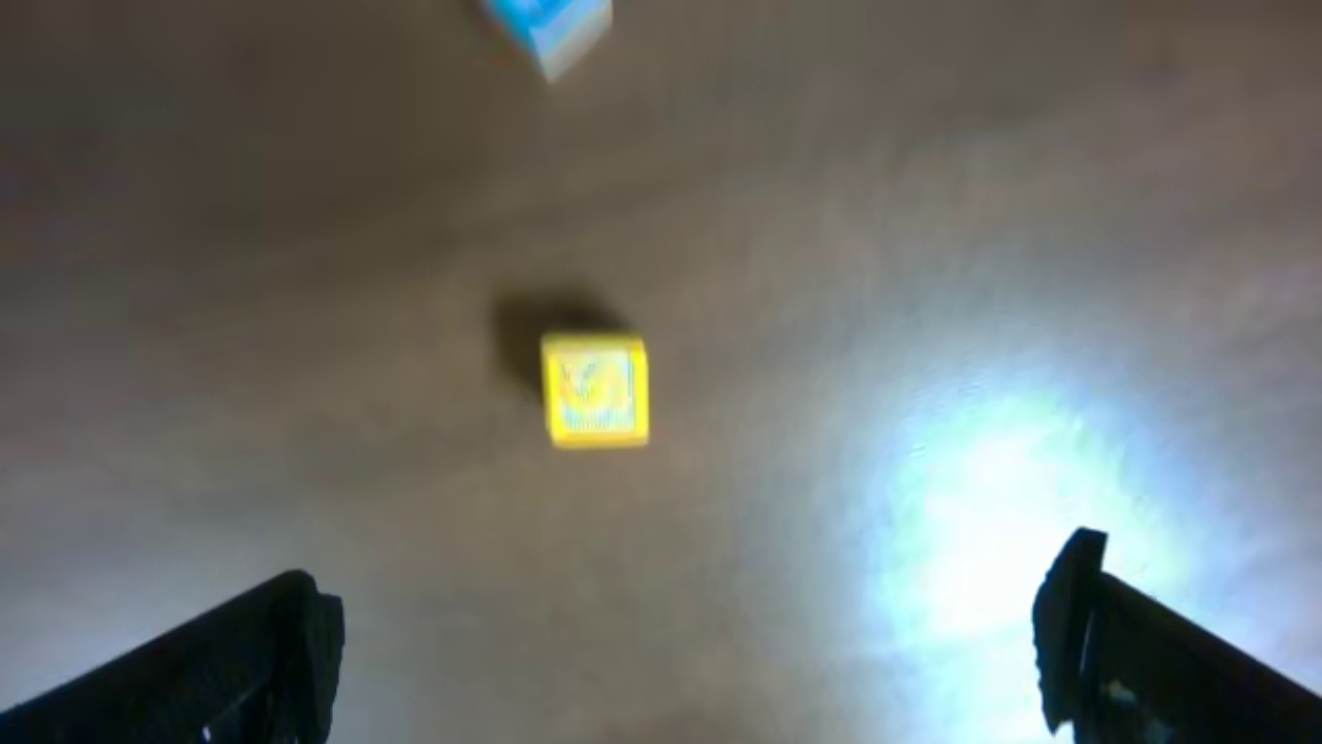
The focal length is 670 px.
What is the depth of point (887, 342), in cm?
24.7
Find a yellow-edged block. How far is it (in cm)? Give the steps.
Pixel: (593, 362)
Opposite edges: (594, 335), (594, 447)
Span in pixels = 447 - 335 = 112 px
Actual span: about 3.6 cm
Distance = focal length * actual span / span in pixels = 670 * 3.6 / 112 = 21.5 cm
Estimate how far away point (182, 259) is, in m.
0.227
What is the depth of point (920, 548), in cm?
26.3
